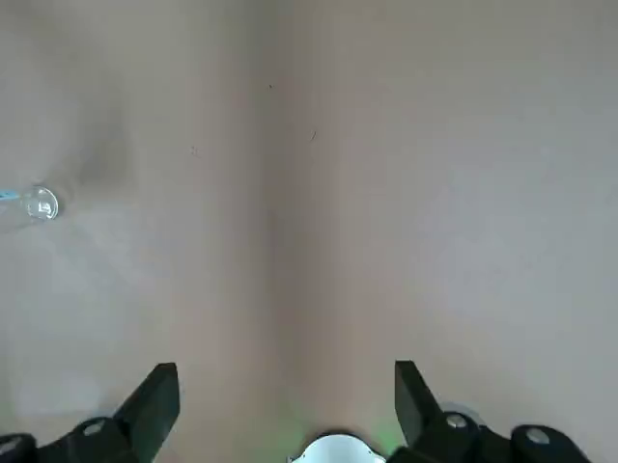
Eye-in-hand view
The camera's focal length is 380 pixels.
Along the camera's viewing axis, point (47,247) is 0.634 m out.
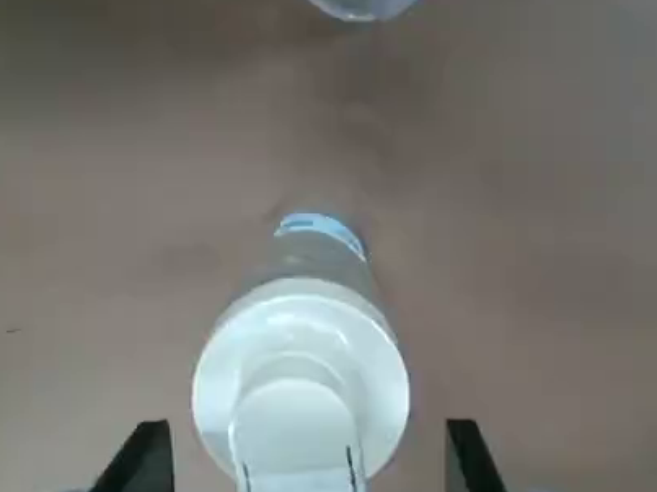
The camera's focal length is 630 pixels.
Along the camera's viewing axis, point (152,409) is 0.414 m out.
